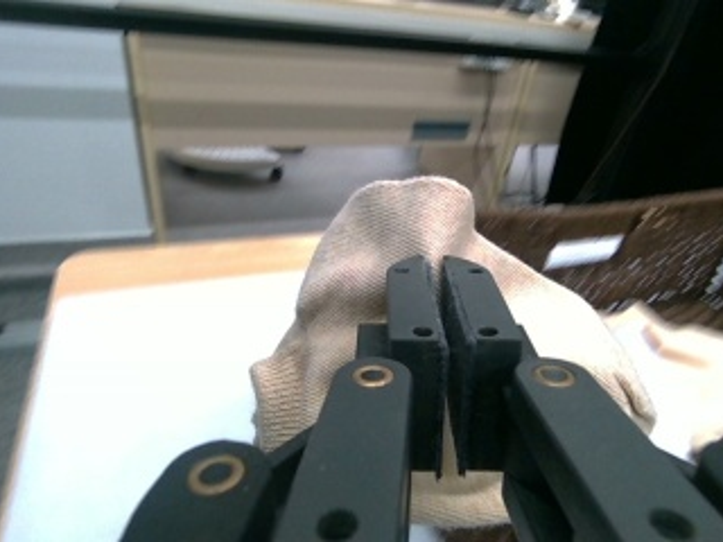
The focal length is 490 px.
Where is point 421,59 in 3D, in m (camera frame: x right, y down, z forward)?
(0.183, -0.638, 1.470)

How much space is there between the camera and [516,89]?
1630 mm

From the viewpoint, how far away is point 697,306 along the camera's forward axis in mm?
455

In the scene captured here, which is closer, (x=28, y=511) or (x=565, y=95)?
(x=28, y=511)

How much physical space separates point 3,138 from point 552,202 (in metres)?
1.652

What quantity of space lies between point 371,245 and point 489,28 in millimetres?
1582

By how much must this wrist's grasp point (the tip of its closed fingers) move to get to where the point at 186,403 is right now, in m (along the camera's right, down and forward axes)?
(-0.125, 0.076, 0.201)

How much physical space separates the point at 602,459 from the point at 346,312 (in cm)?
8.8

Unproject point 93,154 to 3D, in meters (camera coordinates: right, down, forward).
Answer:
(-0.696, -0.304, 1.308)

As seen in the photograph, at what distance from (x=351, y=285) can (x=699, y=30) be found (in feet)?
5.241

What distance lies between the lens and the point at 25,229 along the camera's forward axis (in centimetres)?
135.7

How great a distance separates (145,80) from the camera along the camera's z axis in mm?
1273

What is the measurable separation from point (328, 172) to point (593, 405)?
7.134 ft

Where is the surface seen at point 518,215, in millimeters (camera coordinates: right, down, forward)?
(110, -39, 338)

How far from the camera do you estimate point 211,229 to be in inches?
66.28

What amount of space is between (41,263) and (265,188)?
838 mm

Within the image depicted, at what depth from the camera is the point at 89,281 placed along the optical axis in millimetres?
415

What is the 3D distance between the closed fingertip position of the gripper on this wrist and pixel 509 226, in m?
0.247

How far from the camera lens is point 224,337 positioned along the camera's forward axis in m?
0.366

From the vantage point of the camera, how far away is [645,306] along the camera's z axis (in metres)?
0.444

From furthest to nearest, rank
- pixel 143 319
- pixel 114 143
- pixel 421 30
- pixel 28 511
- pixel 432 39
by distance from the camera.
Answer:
pixel 421 30 > pixel 114 143 > pixel 432 39 > pixel 143 319 > pixel 28 511

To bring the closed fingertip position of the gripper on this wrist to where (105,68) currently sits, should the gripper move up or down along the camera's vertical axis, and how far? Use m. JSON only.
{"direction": "up", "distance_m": 0.496}

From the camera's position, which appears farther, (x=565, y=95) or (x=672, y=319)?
(x=565, y=95)

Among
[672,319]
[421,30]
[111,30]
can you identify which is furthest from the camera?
[421,30]

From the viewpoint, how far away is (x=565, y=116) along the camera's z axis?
176.0 cm

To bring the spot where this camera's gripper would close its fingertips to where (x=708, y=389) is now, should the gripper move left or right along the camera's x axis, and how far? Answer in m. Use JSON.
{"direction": "right", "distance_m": 0.238}

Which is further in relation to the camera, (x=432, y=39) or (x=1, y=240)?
(x=1, y=240)
